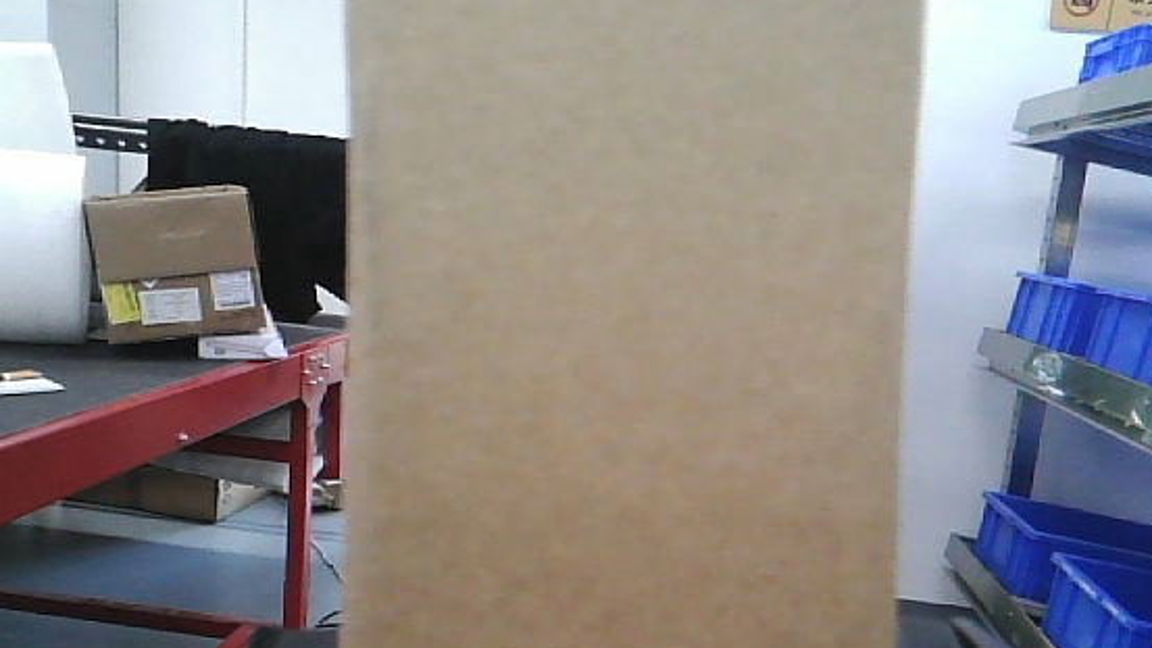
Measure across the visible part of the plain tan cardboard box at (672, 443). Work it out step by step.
Actual size ≈ 4.3 cm
Opposite edges: (349, 440), (899, 446)
Size in the image = √((899 − 349)² + (446 − 440)²) = 550 px
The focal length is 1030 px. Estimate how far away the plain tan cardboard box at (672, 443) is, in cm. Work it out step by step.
Depth = focal length × actual size / size in the image = 1030 × 4.3 / 550 = 8.1 cm
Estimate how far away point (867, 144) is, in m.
0.080
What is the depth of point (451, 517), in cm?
8.1
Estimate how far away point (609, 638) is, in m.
0.082
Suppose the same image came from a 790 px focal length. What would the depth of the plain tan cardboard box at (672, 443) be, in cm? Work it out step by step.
Depth = focal length × actual size / size in the image = 790 × 4.3 / 550 = 6.2 cm
